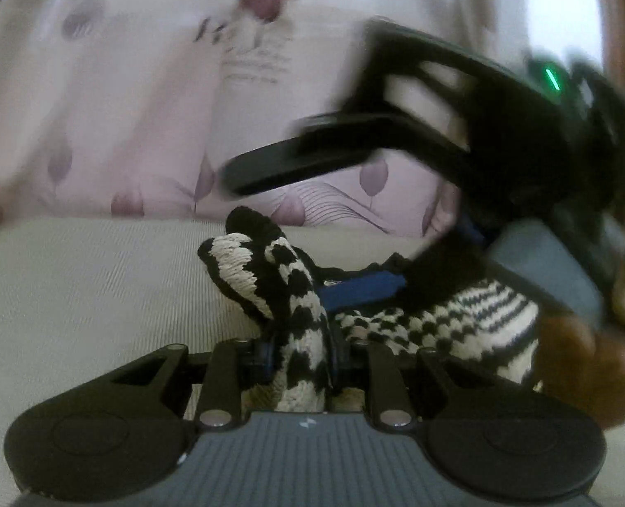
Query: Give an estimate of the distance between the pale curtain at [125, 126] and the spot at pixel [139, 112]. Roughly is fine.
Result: 0.03 metres.
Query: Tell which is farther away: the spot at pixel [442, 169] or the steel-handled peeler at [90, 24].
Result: No steel-handled peeler in this image.
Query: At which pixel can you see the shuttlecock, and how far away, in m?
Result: Not in the image.
